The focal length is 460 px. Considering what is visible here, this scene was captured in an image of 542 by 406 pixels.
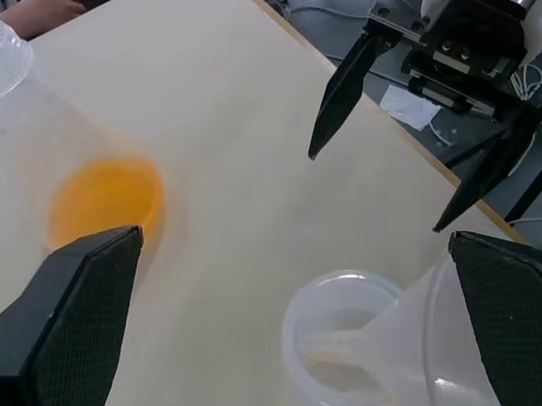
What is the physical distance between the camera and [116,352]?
0.084 meters

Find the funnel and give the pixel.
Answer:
[452, 336]

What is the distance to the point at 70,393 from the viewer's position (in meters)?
0.064

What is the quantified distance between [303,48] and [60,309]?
1.360 ft

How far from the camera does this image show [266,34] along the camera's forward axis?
462 millimetres

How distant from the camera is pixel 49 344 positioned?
0.059m

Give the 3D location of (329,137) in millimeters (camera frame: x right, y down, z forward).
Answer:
(32, -36, 258)

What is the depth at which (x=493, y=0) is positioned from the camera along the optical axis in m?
0.175

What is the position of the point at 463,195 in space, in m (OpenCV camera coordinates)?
(0.090, -0.003, 0.219)

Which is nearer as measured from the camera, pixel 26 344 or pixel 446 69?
pixel 26 344

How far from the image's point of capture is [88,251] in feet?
0.255

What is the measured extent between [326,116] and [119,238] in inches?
6.97

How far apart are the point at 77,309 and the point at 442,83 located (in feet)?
0.642

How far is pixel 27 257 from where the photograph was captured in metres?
0.369

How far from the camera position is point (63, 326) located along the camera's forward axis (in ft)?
0.205

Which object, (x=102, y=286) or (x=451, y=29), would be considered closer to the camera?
(x=102, y=286)
